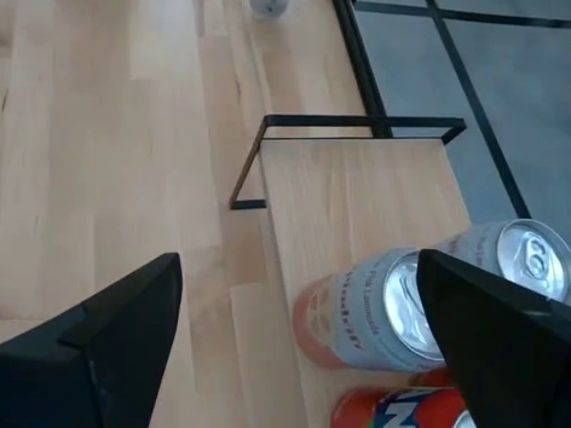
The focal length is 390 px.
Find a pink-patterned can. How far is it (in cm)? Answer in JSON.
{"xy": [361, 325], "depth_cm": 20.4}
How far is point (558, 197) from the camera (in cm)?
179.7
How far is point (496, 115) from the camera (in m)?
1.901
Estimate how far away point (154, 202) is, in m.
0.457
